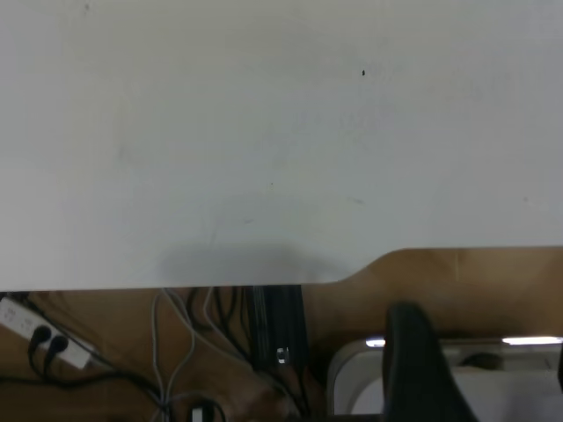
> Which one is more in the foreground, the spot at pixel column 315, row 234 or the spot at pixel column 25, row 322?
That would be the spot at pixel column 315, row 234.
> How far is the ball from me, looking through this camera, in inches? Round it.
I can't answer that: there isn't a ball in the photo.
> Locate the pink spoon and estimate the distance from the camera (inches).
I can't find the pink spoon in this picture.
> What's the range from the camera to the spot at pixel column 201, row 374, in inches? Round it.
I'd say 46 in.
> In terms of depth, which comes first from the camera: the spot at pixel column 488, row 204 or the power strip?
The spot at pixel column 488, row 204 is the nearer one.
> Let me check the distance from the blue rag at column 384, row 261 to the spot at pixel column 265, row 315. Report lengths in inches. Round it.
I can't find the blue rag in this picture.
